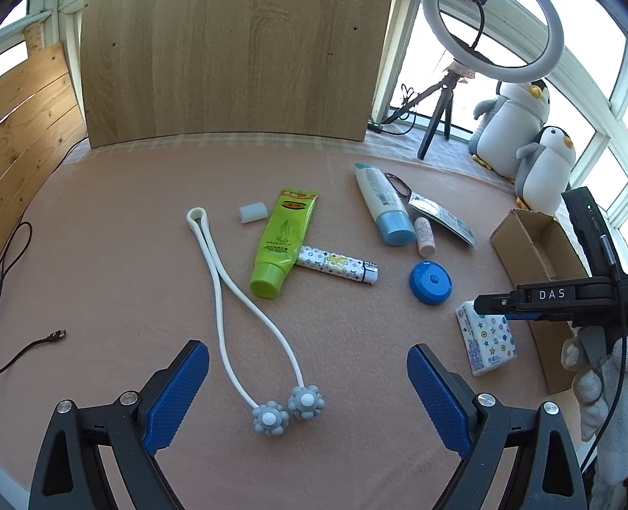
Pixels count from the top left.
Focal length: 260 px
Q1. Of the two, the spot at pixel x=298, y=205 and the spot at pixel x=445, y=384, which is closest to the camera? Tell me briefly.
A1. Going with the spot at pixel x=445, y=384.

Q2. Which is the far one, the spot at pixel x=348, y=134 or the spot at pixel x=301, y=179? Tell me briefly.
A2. The spot at pixel x=348, y=134 is more distant.

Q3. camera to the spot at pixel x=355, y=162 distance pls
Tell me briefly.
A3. Roughly 38.8 cm.

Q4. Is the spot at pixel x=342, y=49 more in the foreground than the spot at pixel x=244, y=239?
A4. No.

